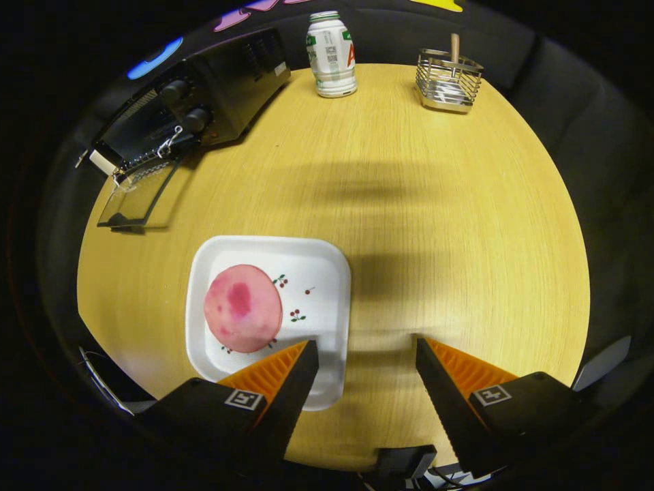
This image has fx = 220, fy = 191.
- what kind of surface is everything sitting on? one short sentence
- The things are on a light yellowish wood-grain tabletop.
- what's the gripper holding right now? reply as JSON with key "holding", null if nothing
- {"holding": null}
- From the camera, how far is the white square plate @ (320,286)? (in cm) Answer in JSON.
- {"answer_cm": 18.3}
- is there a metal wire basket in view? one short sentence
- Yes, there's a small metal wire basket near the back of the table.
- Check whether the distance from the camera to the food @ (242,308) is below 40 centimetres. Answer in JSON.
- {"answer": true}
